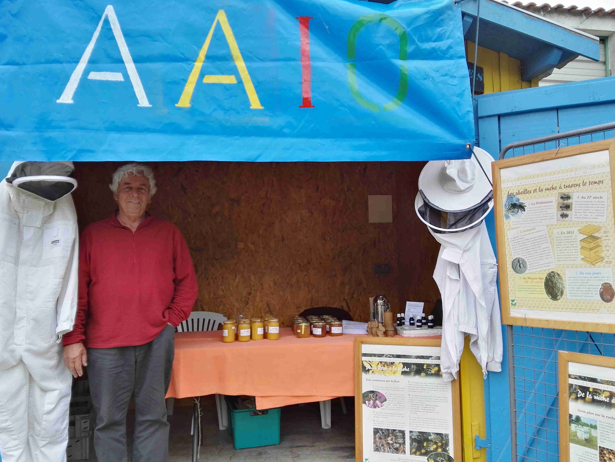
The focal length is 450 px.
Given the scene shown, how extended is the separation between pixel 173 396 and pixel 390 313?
1.55m

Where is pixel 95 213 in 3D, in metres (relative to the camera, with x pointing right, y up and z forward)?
(-1.98, 0.16, 4.18)

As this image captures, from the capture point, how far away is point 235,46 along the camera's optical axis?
7.03 feet

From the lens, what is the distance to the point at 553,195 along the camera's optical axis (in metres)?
1.95

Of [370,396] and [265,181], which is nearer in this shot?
[370,396]

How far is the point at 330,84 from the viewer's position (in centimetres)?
218

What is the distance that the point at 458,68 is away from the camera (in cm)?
226

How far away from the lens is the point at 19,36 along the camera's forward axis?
6.53 feet

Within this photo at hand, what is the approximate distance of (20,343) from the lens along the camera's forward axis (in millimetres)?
2313

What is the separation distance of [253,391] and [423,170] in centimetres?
182

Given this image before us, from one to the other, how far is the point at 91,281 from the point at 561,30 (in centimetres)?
342

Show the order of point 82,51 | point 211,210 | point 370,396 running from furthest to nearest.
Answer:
point 211,210 → point 370,396 → point 82,51

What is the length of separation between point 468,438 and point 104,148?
260 centimetres

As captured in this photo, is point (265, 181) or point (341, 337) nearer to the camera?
point (341, 337)

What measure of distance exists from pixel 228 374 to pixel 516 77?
3.11 m

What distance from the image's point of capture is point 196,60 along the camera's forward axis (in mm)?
2108

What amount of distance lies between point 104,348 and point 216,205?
2153 millimetres

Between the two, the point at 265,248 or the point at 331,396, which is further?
the point at 265,248

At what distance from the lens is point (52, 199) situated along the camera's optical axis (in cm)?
242

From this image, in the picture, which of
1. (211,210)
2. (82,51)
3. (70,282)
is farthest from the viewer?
(211,210)

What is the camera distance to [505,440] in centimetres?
264

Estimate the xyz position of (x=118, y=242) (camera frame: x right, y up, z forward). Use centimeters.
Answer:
(-113, -7, 267)

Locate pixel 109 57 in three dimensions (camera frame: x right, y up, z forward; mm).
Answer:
(-905, 791, 2043)
